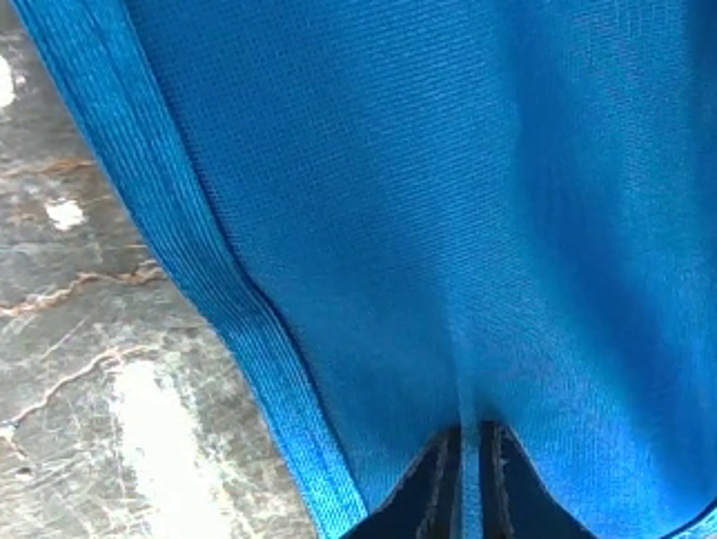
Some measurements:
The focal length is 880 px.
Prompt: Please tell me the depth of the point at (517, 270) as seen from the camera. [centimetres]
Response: 12.9 cm

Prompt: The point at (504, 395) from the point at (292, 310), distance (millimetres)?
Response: 41 mm

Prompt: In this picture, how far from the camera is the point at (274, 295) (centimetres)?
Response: 12.2 cm

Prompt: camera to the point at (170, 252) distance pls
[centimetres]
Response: 11.3 cm

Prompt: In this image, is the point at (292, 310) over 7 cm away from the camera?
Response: yes

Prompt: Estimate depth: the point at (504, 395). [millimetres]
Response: 142 mm

